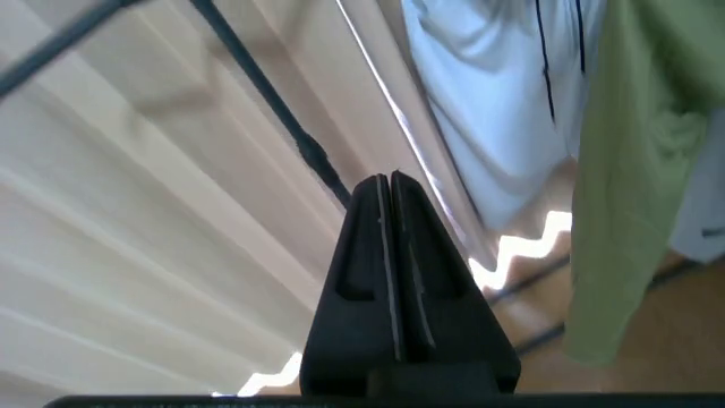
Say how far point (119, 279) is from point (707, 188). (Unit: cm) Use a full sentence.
Point (119, 279) and point (707, 188) are 124.5 centimetres apart.
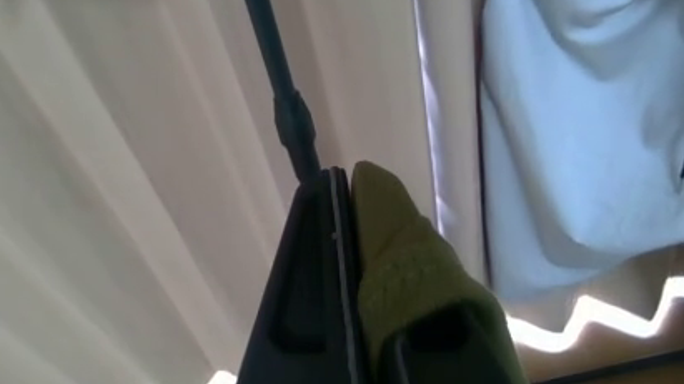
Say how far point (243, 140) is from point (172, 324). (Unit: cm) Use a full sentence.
Point (243, 140) and point (172, 324) are 47.1 centimetres apart.
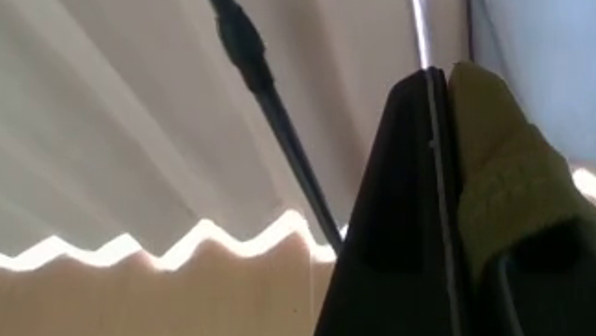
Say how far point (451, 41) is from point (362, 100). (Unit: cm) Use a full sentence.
Point (451, 41) and point (362, 100) are 21.4 centimetres apart.
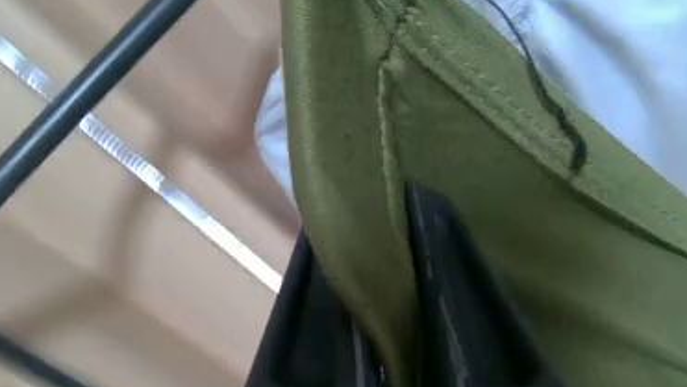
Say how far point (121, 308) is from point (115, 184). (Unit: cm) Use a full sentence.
Point (121, 308) and point (115, 184) are 17.0 centimetres apart.
